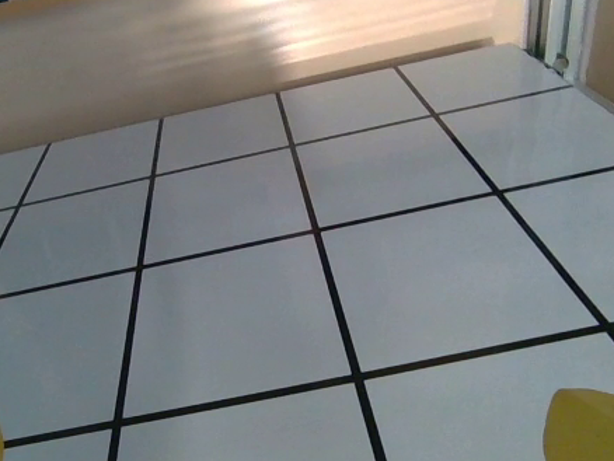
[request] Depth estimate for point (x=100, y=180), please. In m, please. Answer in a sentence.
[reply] From where the picture was taken, point (x=100, y=180) is about 0.388 metres away.
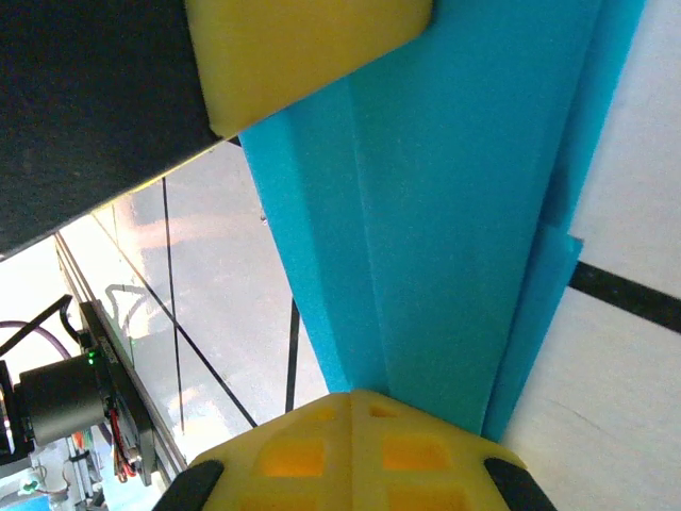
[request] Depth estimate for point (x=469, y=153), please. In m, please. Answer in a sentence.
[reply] From where the picture was taken, point (x=469, y=153) is about 0.061 metres away.
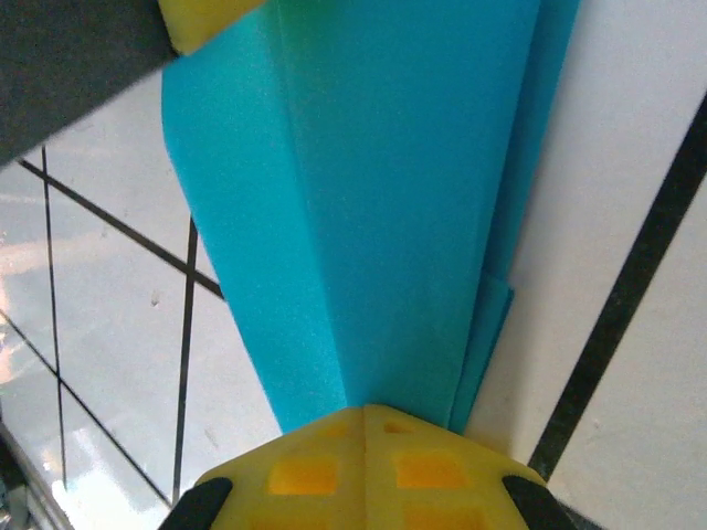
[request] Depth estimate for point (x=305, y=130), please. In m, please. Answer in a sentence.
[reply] From where the picture was taken, point (x=305, y=130) is about 0.084 metres away.
